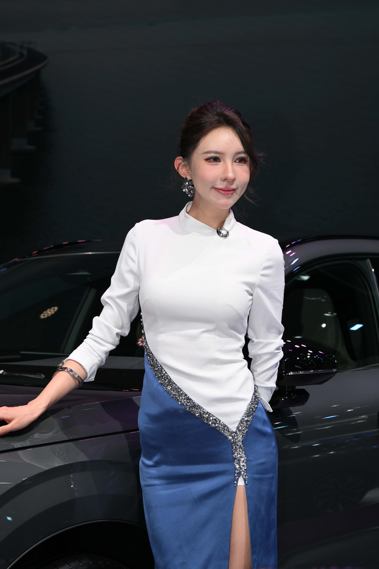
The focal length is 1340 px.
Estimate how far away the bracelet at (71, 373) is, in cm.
303.0
